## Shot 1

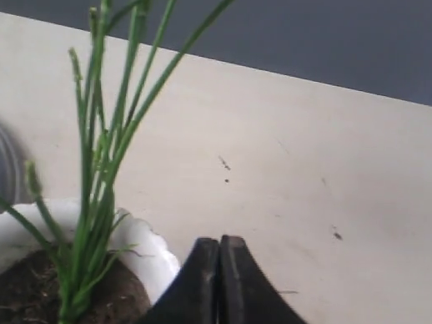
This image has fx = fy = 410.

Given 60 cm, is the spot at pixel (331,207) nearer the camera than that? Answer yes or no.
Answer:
yes
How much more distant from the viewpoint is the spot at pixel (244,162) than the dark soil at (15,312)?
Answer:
20.4 cm
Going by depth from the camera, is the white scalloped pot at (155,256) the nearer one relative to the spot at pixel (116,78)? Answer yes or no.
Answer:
yes
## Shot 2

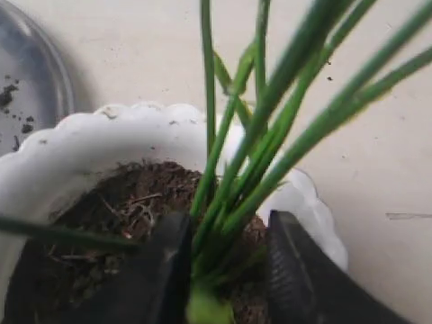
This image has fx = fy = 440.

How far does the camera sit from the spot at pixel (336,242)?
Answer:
14.8 cm
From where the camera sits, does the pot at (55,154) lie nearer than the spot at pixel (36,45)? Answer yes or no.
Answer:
yes
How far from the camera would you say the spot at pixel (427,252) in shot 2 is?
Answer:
25.5 cm
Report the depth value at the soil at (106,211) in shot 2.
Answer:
16.9 cm
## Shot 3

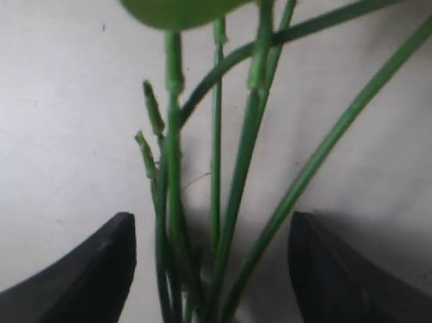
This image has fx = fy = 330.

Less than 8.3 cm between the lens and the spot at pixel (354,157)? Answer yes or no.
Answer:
no
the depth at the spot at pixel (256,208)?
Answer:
12.6 cm
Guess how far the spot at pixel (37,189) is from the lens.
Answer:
14.2 cm
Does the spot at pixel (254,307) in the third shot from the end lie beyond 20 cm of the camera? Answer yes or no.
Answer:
no
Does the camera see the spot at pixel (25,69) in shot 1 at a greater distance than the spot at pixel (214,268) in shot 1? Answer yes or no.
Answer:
yes
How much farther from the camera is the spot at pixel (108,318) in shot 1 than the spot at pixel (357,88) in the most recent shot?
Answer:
9.9 cm
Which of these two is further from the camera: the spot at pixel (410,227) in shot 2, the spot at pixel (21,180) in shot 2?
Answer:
the spot at pixel (410,227) in shot 2
